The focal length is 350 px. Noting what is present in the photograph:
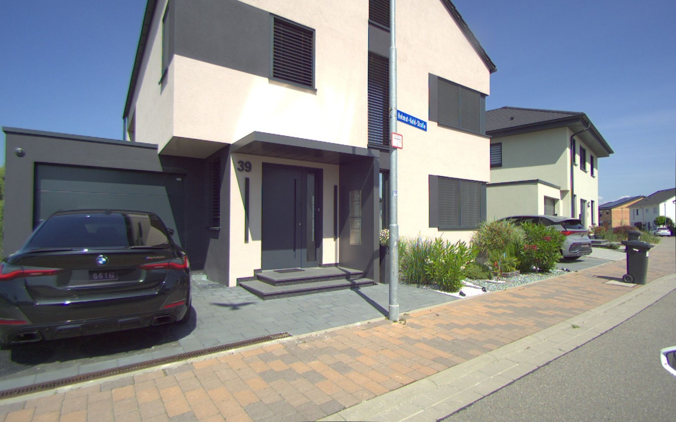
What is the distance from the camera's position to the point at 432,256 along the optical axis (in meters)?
6.91

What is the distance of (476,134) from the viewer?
1147 cm

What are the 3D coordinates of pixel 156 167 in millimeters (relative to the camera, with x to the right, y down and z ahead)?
(-4145, -996, 7789)

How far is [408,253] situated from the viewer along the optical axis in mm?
7745

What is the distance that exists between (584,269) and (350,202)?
665 centimetres

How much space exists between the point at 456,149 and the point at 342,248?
5.22 metres

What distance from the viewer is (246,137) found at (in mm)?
6743

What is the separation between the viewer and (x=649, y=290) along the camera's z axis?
701 cm

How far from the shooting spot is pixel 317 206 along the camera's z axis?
801 cm

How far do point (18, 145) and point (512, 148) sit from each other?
63.9ft

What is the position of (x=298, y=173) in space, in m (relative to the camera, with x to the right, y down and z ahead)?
(-0.96, -0.87, 7.79)

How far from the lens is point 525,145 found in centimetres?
1806

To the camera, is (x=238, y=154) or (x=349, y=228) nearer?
(x=238, y=154)

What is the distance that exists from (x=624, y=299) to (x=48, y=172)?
36.7 feet

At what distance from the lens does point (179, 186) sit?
8206 mm

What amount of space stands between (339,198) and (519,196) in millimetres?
10015

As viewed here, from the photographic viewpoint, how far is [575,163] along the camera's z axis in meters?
19.0

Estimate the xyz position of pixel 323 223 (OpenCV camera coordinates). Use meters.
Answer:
(-0.41, 0.23, 7.97)

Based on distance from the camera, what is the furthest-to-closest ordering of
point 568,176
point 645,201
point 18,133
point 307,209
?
point 645,201 > point 568,176 > point 307,209 > point 18,133

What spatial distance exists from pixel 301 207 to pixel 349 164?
1427 mm

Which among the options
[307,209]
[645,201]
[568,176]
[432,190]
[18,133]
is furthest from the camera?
[645,201]

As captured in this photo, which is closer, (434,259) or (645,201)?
(434,259)
